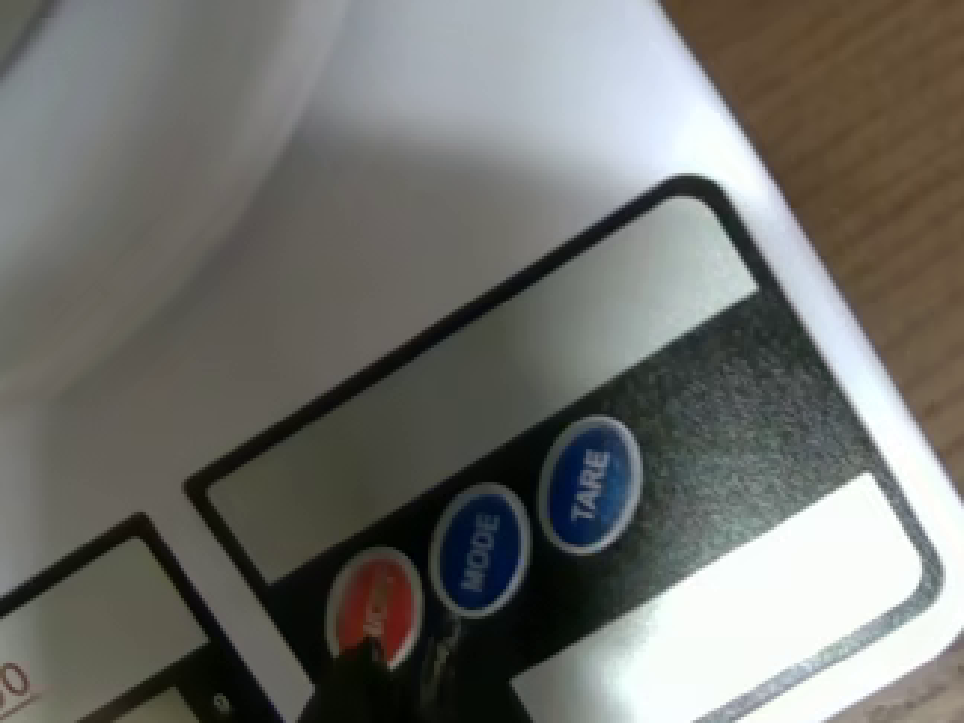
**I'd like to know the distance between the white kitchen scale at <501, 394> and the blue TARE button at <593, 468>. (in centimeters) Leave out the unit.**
1.3

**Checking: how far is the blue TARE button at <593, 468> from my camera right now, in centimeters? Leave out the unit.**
10.7

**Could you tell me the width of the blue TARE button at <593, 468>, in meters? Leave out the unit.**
0.011

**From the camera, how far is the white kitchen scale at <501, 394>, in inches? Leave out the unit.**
4.2

